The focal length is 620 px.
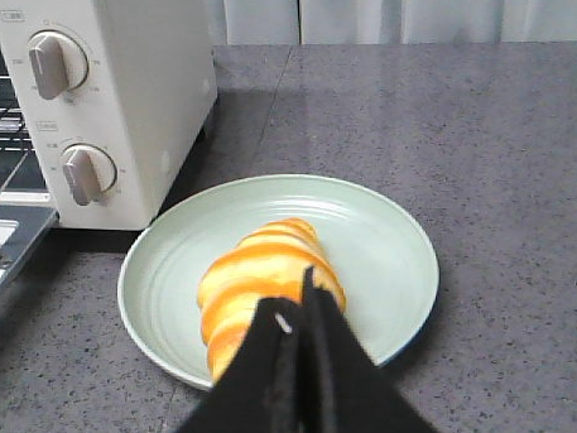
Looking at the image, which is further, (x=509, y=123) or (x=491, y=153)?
(x=509, y=123)

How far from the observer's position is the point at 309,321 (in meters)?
0.101

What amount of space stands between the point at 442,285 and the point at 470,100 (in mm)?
267

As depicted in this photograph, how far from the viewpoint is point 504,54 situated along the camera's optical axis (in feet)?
2.240

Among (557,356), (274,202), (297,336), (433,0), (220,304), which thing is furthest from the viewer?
(433,0)

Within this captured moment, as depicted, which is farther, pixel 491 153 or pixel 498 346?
pixel 491 153

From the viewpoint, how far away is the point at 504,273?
0.410 metres

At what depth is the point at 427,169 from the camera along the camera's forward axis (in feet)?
1.679

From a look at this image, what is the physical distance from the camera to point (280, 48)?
0.736m

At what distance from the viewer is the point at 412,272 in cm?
39.6

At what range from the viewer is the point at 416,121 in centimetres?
57.9

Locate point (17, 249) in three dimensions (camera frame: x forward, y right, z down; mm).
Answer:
(395, -171, 20)

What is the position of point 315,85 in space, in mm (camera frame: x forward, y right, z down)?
(652, 28, -139)

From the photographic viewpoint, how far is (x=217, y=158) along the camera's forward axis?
0.545 meters

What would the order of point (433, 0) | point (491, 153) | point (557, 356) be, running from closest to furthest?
point (557, 356), point (491, 153), point (433, 0)

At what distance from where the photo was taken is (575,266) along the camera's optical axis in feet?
1.348

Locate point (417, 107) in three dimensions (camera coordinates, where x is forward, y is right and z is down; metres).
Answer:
(0.599, 0.125, -0.105)

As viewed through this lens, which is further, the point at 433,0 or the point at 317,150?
the point at 433,0

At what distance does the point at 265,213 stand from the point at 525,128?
261 mm

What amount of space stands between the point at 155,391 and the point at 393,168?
0.267 meters

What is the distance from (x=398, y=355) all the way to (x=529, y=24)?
49.3 centimetres

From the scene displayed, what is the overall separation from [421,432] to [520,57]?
26.79 inches

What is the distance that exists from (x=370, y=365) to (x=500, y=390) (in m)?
0.280
